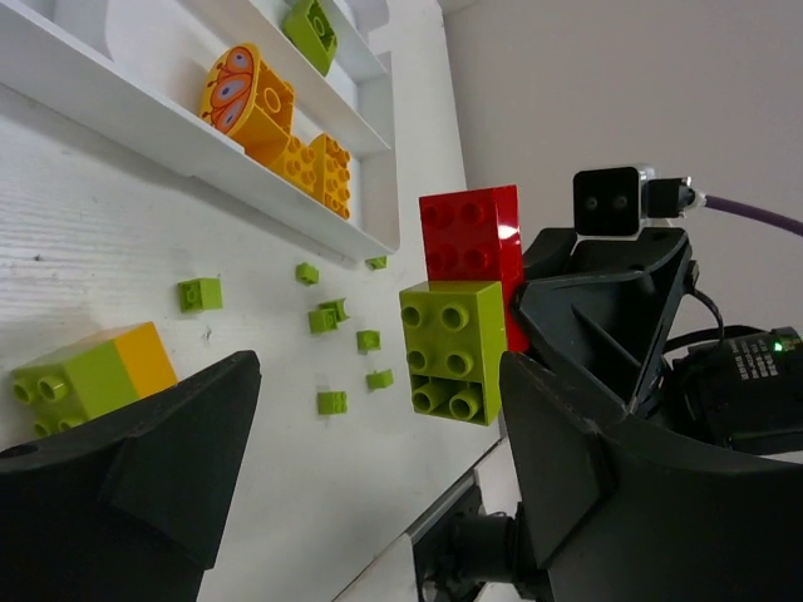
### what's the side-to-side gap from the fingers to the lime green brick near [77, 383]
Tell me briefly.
Just about 4.2 inches to the left.

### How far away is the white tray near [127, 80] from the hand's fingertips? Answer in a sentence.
It's 5.7 inches.

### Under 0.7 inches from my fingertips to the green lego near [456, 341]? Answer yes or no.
No.

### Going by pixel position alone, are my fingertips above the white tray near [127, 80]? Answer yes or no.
No.

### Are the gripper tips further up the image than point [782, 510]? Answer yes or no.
Yes.

